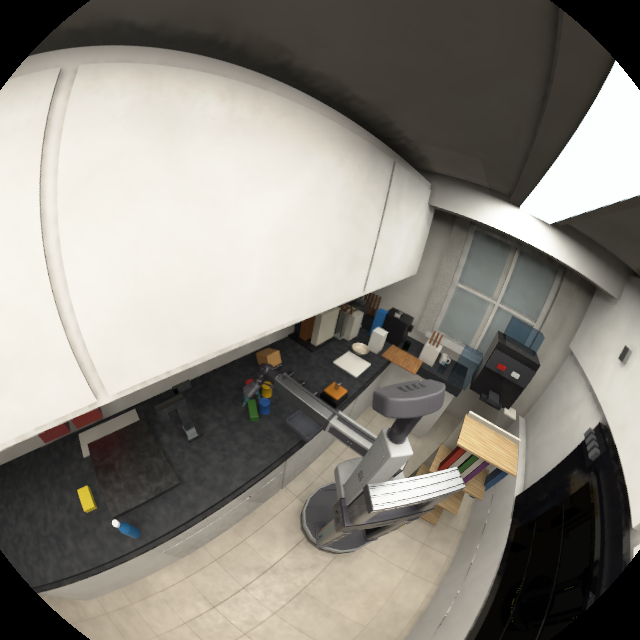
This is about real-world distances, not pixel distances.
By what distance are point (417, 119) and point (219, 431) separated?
1.818 metres

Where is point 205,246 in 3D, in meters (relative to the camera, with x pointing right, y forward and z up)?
(-0.277, 0.509, 0.178)

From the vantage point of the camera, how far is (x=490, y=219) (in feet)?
4.308

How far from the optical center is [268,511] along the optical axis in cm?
146.2

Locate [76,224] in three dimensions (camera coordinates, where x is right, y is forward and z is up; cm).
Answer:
(-45.0, 24.5, 17.6)

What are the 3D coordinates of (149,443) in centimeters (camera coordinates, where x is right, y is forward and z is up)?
(-92.7, 93.4, -67.2)

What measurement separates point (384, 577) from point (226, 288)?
7.417ft

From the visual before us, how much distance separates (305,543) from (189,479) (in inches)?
45.31

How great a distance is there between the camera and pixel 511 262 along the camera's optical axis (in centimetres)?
185.3

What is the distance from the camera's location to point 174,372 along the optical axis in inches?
23.34

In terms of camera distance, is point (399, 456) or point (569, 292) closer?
point (399, 456)

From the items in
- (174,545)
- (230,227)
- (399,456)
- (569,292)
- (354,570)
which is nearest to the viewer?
(230,227)

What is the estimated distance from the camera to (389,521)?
2.572ft

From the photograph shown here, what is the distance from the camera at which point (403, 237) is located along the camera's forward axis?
146.4 cm

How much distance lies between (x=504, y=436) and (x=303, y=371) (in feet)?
5.280

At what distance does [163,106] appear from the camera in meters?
0.254

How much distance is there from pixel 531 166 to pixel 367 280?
1.033m

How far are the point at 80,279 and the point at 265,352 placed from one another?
4.748ft

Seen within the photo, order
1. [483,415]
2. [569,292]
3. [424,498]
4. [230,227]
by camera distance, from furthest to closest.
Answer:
[483,415], [569,292], [424,498], [230,227]

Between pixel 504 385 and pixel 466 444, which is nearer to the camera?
pixel 466 444

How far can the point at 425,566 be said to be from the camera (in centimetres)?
105.5

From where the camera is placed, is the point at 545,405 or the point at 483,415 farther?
the point at 483,415

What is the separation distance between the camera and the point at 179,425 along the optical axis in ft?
3.697
